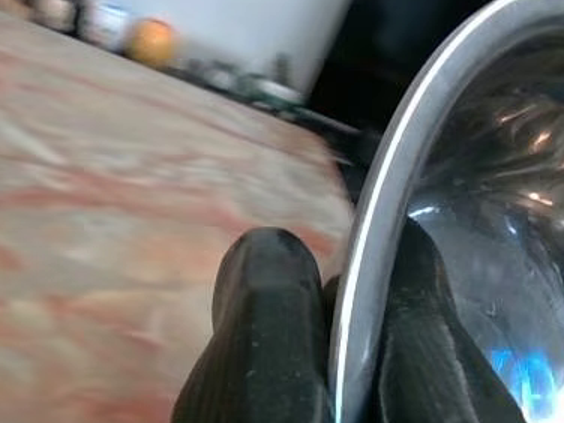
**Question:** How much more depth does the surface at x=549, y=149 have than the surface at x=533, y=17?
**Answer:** 52 mm

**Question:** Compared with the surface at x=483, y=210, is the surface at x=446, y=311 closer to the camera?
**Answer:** Yep

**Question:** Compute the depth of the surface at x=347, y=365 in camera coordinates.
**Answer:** 64 mm

